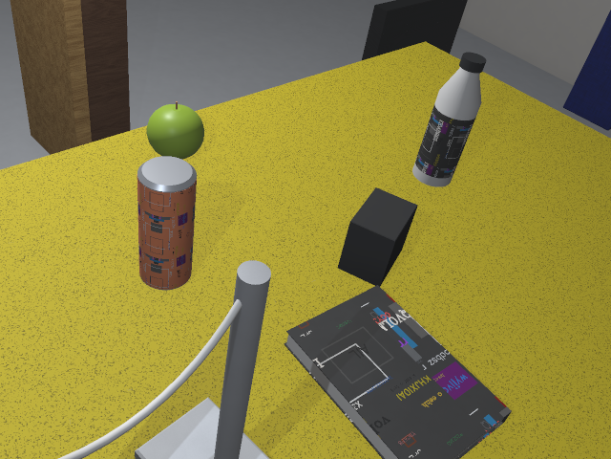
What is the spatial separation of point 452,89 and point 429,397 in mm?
397

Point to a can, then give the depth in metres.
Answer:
(166, 221), 0.556 metres

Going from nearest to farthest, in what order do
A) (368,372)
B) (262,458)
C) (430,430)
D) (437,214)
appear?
(262,458)
(430,430)
(368,372)
(437,214)

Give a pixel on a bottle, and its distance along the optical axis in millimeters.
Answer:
[450,123], 779 millimeters

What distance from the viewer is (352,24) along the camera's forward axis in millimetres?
3747

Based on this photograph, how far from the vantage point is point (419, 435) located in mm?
517

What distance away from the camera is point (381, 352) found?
22.77 inches

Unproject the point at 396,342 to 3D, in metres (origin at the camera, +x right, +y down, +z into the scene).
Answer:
(0.089, 0.110, 0.590)

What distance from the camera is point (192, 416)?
0.501m

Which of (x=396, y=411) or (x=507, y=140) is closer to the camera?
(x=396, y=411)

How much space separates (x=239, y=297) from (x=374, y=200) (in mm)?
371

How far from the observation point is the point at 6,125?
7.809ft

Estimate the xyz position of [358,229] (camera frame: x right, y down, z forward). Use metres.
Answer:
(0.056, -0.001, 0.641)

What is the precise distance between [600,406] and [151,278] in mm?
462

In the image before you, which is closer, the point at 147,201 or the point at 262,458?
the point at 262,458

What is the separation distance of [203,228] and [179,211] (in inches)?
5.82

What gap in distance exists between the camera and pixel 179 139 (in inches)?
29.48

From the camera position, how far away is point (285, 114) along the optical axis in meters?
0.925

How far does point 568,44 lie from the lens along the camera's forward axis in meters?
3.523
